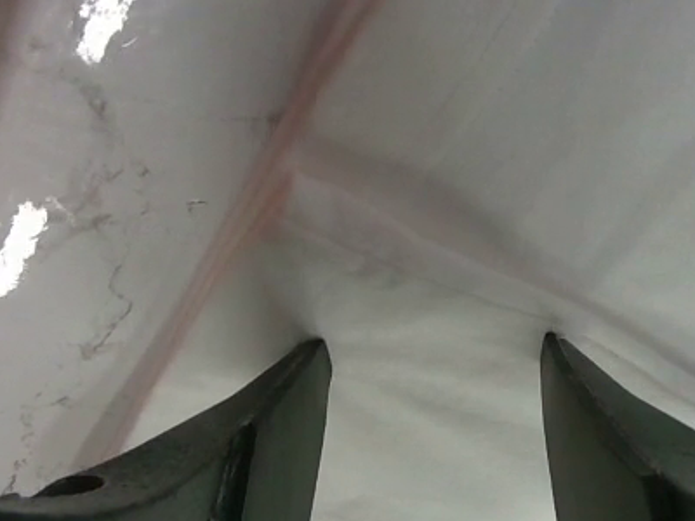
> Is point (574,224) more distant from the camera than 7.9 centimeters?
Yep.
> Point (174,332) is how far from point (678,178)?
11.0 centimeters.
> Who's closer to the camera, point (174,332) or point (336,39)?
Point (336,39).
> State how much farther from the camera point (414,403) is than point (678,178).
4.0 centimeters.
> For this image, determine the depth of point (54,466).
18.2 centimeters.
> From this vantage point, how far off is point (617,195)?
12.9 centimeters.
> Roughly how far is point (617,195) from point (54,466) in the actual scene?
15.3 centimeters.
